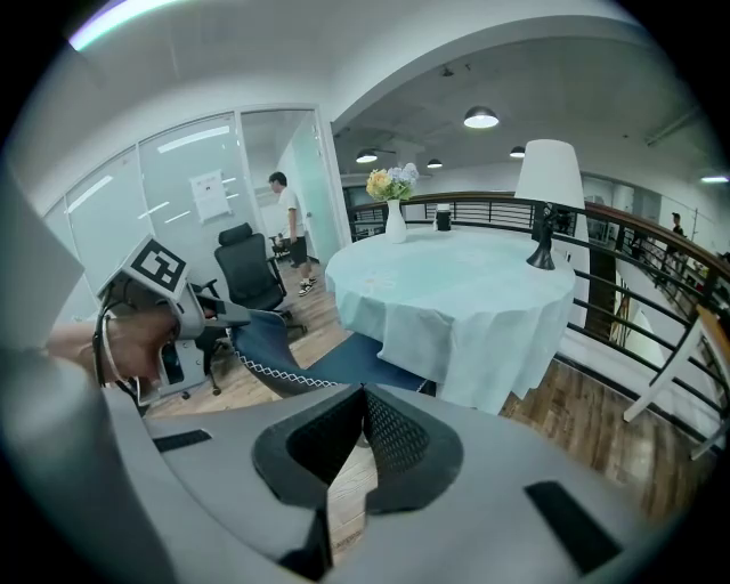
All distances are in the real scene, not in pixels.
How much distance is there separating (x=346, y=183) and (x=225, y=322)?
5644 millimetres

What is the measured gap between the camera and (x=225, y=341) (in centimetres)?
153.9

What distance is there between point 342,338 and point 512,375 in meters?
1.219

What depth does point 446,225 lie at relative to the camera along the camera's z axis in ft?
3.048

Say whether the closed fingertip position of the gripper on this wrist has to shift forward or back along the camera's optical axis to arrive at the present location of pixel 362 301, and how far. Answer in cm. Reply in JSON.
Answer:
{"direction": "forward", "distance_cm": 31.1}

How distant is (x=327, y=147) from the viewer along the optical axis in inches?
68.61

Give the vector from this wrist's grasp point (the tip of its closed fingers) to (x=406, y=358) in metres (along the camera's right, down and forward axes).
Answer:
(0.107, 0.102, 0.302)

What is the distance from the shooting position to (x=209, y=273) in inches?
54.70

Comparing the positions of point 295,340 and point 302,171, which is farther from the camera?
point 302,171

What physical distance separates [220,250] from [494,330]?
6.626ft

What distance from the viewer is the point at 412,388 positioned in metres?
0.495

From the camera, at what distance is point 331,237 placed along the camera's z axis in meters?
2.441

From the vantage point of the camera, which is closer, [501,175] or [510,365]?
[510,365]

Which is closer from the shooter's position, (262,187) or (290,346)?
(290,346)

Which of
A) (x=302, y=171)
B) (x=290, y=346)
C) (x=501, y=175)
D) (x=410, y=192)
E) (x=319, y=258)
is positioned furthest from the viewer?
(x=501, y=175)

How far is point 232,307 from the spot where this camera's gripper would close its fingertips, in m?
0.206

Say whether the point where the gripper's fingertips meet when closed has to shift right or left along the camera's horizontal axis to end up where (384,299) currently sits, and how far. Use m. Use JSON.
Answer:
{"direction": "right", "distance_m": 0.048}

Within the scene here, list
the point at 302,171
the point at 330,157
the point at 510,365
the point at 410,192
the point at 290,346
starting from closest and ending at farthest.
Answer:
the point at 510,365
the point at 410,192
the point at 290,346
the point at 330,157
the point at 302,171

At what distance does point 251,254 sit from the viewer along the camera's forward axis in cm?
144.9

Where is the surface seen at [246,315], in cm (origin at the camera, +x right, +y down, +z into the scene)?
(-18.1, 2.9, 23.1)

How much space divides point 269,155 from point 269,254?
3574 millimetres

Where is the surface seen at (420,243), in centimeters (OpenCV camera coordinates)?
(24.1, -23.6, 72.9)

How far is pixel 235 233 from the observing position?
1383mm

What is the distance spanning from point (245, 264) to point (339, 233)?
1252 mm

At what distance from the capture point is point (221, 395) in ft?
3.219

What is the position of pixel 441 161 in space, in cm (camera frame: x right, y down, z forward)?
(242.9, -433.7, 442.4)

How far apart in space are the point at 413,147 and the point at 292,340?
6159mm
